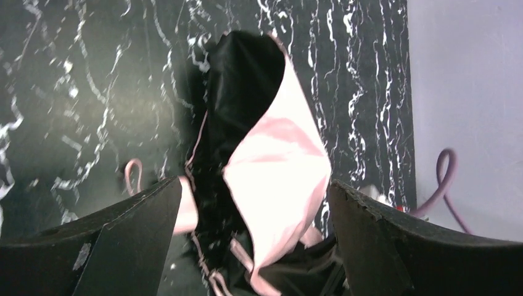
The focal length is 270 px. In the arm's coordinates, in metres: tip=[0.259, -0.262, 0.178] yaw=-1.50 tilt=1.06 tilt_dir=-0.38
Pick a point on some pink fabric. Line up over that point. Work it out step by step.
Pink fabric: at (277, 171)
Spot straight below the gripper: (158, 170)
Offset right in the picture ≈ 0.089 m
Offset up in the picture ≈ 0.001 m
Picture right, in the arm's axes = (cos(yaw), sin(yaw)) = (cos(-1.50), sin(-1.50)) = (0.071, -0.997)
Picture up, in the arm's axes = (-sin(yaw), cos(yaw)) = (0.997, 0.071)
Move = offset right * picture right + offset up * picture up = 0.089 * (0.071, -0.997) + 0.001 * (0.997, 0.071) = (0.007, -0.089) m
New position = tip + move = (0.259, -0.262) + (0.007, -0.089) = (0.266, -0.351) m
Length of the move = sqrt(0.007^2 + (-0.089)^2) = 0.089 m
Lined up to begin with (within 0.02 m)? 0.089 >= 0.02, so no
